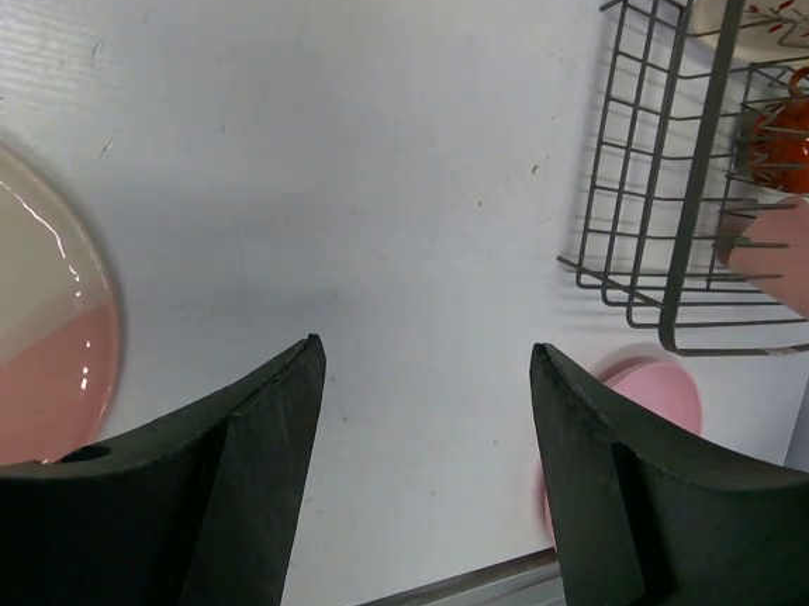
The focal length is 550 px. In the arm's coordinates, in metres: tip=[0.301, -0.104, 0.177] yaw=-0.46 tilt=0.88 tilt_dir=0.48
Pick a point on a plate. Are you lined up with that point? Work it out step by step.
Plate: at (61, 335)
Going straight down, the gripper lands at: (250, 264)
Error right in the image ~ -0.083 m
Error up in the image ~ -0.024 m
Image right, in the arm's axes = (cos(yaw), sin(yaw)) = (cos(-0.46), sin(-0.46)) = (0.896, -0.444)
Image up, in the arm's axes = (-sin(yaw), cos(yaw)) = (0.444, 0.896)
Move = error right * image right + error up * image up = -0.083 * (0.896, -0.444) + (-0.024) * (0.444, 0.896) = (-0.085, 0.015) m
Target = tip + move = (0.301, -0.104) + (-0.085, 0.015) = (0.216, -0.089) m
Distance to move = sqrt((-0.085)**2 + 0.015**2) = 0.086 m
Lined up (within 0.02 m)? 0.086 >= 0.02, so no
